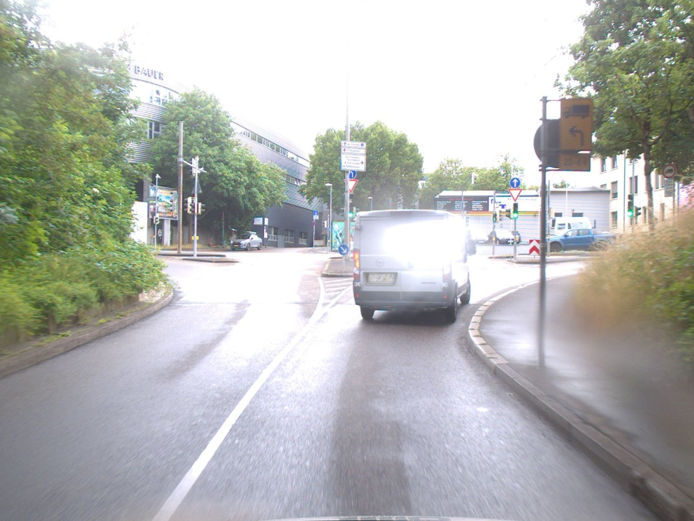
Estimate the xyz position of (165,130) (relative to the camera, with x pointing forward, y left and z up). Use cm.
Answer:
(6801, 1759, 1194)

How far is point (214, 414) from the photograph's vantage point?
666 cm

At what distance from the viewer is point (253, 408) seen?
6941 mm

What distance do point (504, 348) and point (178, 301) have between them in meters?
10.1

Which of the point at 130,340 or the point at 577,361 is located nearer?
the point at 577,361

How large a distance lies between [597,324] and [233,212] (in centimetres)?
6901

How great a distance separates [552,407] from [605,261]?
23.0 ft

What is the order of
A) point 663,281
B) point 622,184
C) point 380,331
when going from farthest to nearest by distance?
point 622,184, point 380,331, point 663,281

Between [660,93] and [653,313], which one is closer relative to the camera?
[653,313]

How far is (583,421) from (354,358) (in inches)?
176

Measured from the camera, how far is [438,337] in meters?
12.6

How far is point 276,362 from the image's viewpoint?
9539mm

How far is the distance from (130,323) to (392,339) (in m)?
5.20

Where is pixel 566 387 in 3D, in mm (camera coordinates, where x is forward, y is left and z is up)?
(7344, -2312, -1279)

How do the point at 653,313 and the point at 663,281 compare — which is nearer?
the point at 653,313

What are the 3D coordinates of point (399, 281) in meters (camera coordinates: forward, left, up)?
(13.69, -1.03, -0.40)

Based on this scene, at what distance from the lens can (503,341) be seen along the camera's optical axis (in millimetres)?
10851

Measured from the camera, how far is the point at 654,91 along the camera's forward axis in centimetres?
1690

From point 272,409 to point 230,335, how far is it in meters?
5.48

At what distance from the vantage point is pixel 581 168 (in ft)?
28.2

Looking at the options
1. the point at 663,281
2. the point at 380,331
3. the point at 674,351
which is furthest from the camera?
the point at 380,331

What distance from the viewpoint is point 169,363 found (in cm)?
943

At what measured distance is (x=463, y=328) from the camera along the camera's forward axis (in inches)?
530
